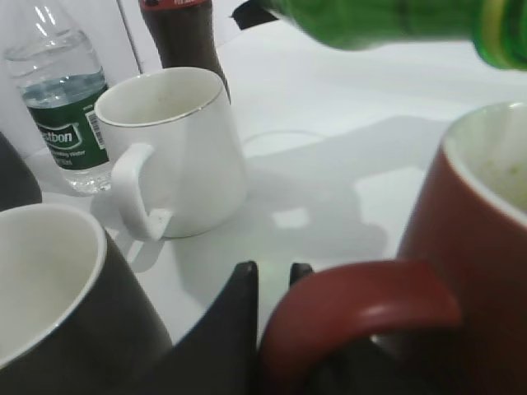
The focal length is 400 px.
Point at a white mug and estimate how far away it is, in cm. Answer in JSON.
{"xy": [173, 147], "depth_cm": 23.5}
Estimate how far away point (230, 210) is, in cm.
27.9
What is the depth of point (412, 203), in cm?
27.6
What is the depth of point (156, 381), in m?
0.06
